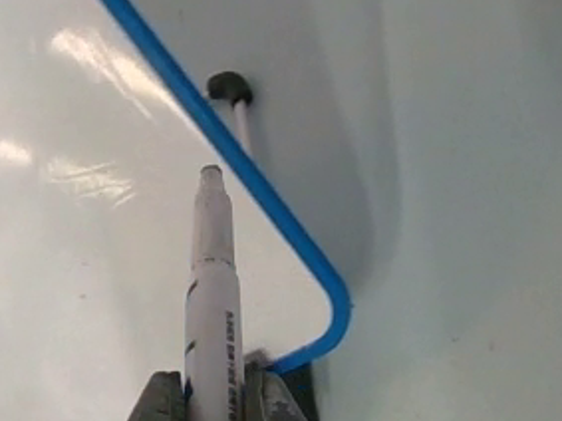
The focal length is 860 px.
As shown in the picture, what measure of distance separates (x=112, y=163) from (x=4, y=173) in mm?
42

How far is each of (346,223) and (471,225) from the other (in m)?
0.052

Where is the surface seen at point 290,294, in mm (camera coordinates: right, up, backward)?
(3, -28, -276)

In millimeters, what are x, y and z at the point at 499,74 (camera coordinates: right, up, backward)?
(73, 45, -297)

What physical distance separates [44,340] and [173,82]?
120 millimetres

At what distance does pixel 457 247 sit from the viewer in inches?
11.28

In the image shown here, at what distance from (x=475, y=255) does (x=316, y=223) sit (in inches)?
2.76

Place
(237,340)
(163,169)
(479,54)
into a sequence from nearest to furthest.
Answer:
1. (237,340)
2. (163,169)
3. (479,54)

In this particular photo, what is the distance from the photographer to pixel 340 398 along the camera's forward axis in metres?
0.297

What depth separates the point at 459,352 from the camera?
274mm

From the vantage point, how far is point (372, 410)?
288mm

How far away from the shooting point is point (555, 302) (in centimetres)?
25.9

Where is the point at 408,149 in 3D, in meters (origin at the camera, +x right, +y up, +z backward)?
(0.045, 0.021, -0.312)

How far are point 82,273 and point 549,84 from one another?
168 mm

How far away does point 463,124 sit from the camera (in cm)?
30.0

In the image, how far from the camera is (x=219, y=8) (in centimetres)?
41.0

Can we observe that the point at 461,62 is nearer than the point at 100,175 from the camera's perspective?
No

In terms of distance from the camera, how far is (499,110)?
11.51 inches

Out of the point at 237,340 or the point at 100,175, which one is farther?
the point at 100,175

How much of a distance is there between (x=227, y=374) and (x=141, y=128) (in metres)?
0.146

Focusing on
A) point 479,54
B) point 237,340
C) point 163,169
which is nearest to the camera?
point 237,340

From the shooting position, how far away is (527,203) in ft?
0.903

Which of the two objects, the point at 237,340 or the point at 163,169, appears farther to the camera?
the point at 163,169
